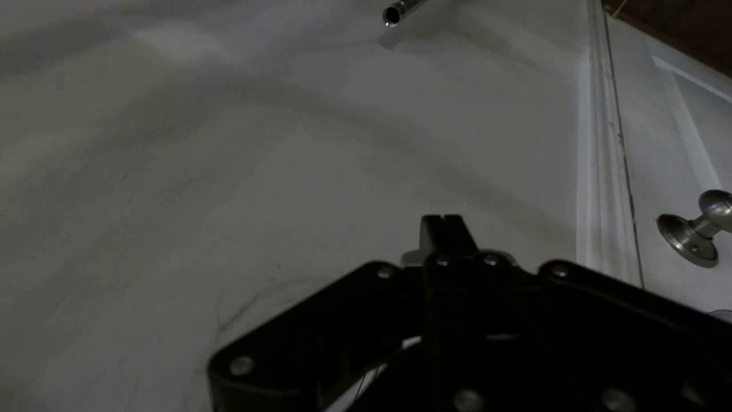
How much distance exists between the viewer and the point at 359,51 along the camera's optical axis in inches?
19.26

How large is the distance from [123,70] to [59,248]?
0.567 feet

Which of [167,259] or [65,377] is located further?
[167,259]

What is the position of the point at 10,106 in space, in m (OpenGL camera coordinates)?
(-0.233, 0.066, -0.274)

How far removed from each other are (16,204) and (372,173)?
230 mm

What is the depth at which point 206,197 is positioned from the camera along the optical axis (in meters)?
0.275

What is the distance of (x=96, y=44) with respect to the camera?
342 millimetres

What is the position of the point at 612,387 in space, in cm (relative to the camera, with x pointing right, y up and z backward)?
(4.1, -3.0, -7.1)

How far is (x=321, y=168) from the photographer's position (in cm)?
33.1

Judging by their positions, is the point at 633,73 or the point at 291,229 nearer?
the point at 291,229

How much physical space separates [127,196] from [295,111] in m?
0.162

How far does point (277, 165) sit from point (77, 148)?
0.127 m

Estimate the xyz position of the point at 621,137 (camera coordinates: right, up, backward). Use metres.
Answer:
(0.362, 0.100, -0.601)

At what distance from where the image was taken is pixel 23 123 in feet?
0.880

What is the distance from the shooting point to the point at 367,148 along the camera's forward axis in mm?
369

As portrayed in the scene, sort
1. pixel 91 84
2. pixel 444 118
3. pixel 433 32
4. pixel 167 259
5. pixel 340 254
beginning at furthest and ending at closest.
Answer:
1. pixel 433 32
2. pixel 444 118
3. pixel 91 84
4. pixel 340 254
5. pixel 167 259

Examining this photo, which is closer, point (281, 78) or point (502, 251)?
point (502, 251)

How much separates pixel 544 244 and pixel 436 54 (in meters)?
0.309

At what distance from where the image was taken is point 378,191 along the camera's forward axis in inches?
13.16

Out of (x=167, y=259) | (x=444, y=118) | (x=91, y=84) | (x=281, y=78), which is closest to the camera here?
(x=167, y=259)

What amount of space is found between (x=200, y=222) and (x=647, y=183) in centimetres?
53.1

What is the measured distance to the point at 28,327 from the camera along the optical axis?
193mm

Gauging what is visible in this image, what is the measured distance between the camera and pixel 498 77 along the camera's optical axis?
1.871ft
